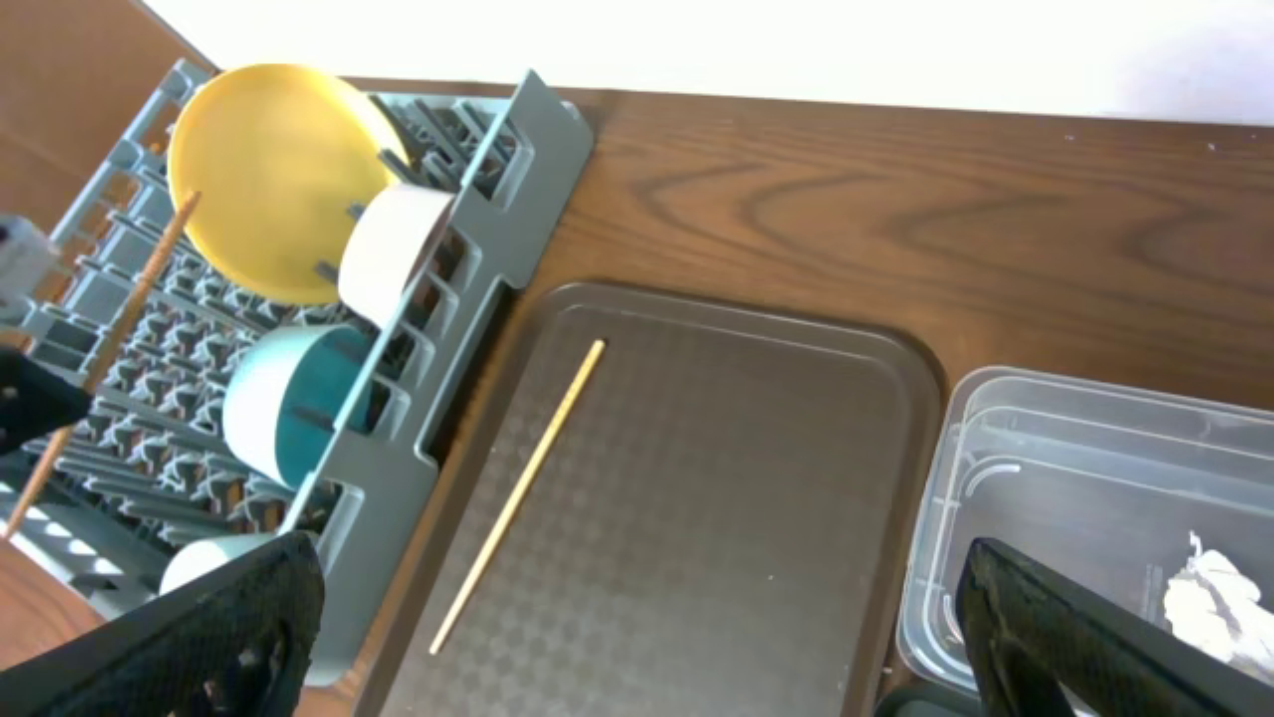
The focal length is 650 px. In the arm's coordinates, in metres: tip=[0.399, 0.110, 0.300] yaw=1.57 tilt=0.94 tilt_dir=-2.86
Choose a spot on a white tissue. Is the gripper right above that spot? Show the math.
White tissue: pixel (1215, 614)
Going straight down, the gripper lands at: (831, 652)
Offset right in the image ≈ 0.169 m
Offset up in the image ≈ 0.014 m
Image right, in the arm's axes = (cos(yaw), sin(yaw)) = (cos(1.57), sin(1.57)) = (0.001, 1.000)
Image up, in the arm's axes = (-sin(yaw), cos(yaw)) = (-1.000, 0.001)
Move = offset right × image right + offset up × image up = 0.169 × (0.001, 1.000) + 0.014 × (-1.000, 0.001) = (-0.014, 0.169) m
Goal = tip + move = (0.399, 0.110) + (-0.014, 0.169) = (0.385, 0.279) m
Length of the move = √((-0.014)² + 0.169²) = 0.170 m
Lined up (within 0.02 m)? 0.170 ≥ 0.02, so no
